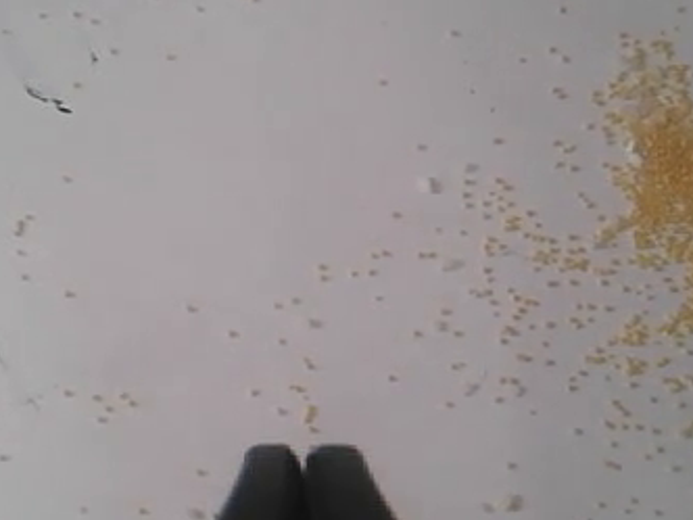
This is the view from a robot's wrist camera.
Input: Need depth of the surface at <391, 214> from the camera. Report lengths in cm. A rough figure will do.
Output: 27
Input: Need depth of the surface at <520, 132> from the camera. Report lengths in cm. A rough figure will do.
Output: 28
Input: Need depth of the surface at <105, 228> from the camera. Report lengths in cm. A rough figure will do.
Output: 27
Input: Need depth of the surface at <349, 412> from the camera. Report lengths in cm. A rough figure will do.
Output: 27
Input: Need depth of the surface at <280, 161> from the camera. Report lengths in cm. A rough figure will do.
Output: 27
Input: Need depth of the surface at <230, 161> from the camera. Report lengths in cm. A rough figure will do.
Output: 27
